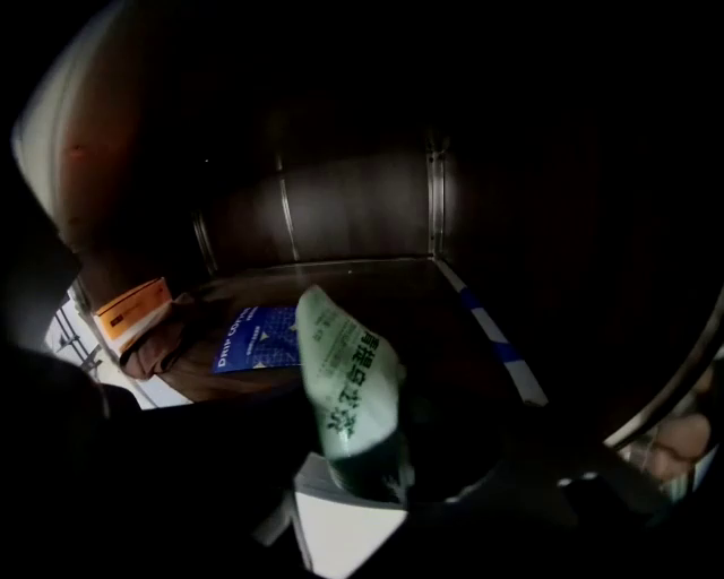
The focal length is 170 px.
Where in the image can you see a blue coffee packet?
(255,338)

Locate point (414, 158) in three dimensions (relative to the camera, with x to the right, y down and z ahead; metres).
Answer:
(0.109, -0.294, 0.321)

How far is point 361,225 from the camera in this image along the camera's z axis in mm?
405

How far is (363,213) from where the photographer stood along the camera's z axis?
389 millimetres

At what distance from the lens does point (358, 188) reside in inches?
14.22

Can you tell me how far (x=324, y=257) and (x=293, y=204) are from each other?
162 millimetres

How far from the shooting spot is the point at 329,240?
0.432 metres

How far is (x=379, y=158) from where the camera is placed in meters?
0.329

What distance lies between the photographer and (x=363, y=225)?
40.5 centimetres

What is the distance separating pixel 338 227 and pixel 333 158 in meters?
0.167

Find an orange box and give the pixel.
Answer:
(134, 308)

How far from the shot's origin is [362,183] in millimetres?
356

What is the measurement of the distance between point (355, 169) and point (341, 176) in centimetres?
3.8

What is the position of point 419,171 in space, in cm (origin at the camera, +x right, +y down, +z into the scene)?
(12.0, -26.9, 33.3)

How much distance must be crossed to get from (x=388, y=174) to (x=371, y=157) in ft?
0.181

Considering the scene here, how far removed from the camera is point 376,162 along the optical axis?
0.333 meters
